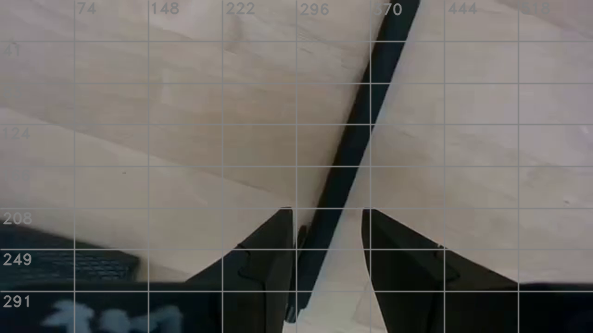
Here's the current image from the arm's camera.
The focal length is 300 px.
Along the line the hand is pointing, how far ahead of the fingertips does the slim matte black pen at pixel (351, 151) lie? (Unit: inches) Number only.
0.5
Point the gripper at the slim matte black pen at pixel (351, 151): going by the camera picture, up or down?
up
